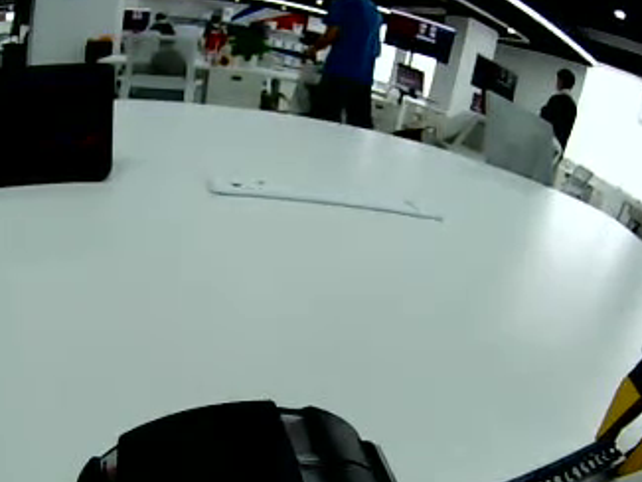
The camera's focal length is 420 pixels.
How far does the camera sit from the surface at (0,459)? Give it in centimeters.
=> ~11.4 centimeters
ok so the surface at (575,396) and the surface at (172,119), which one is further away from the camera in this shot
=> The surface at (172,119)
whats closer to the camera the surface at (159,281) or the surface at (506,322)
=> The surface at (159,281)
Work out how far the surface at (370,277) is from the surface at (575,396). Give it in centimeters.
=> ~19.0 centimeters
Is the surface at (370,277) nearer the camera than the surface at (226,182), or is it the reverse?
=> The surface at (370,277)
